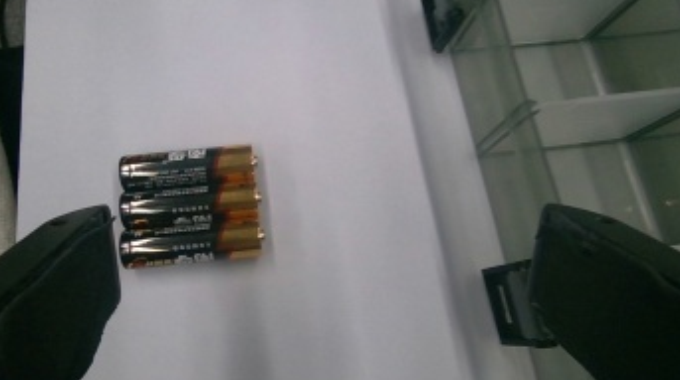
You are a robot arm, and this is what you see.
Q1. Looking at the picture, what's the actual width of the battery at pixel (191, 167) (cm)?
A1. 1.2

Q2. Work out how far the battery at pixel (191, 167) is from the camera's viewpoint. I need it in cm.
A2. 15.5

Q3. What size is the battery at pixel (191, 167) along its longest edge (cm)?
A3. 4.9

